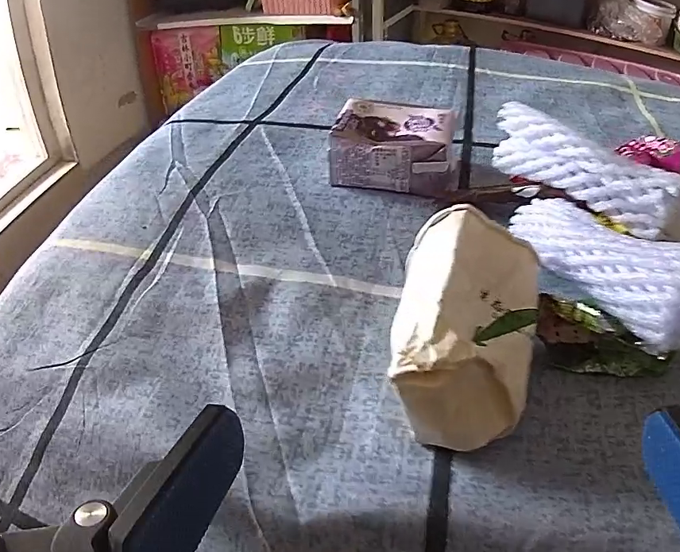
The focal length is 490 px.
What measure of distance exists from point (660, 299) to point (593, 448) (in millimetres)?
64

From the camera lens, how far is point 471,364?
0.149 metres

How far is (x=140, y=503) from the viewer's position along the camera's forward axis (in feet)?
0.248

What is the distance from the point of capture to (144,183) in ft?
1.029

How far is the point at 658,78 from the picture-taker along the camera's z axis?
3.201 ft

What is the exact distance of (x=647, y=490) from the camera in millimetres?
138

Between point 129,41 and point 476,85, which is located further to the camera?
point 129,41

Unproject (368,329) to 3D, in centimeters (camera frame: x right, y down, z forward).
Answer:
(1.3, 2.3, 21.5)

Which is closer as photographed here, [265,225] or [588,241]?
[588,241]

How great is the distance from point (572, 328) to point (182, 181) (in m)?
0.252

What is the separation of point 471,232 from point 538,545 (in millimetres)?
123

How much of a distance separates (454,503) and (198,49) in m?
1.383

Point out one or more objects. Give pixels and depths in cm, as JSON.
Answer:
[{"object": "blue checked cloth", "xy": [211, 315], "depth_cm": 22.5}, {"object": "beige paper bag", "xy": [462, 330], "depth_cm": 16.3}, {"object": "purple carton", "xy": [390, 144], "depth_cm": 27.0}, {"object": "green wrapper", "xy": [601, 350], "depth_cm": 18.0}]

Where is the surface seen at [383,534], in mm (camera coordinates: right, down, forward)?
(11, 84, 144)

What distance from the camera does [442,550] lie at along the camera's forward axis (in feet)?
0.452

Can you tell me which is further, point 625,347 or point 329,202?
point 329,202

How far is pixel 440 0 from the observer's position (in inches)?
45.08

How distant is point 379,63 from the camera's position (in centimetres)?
45.9
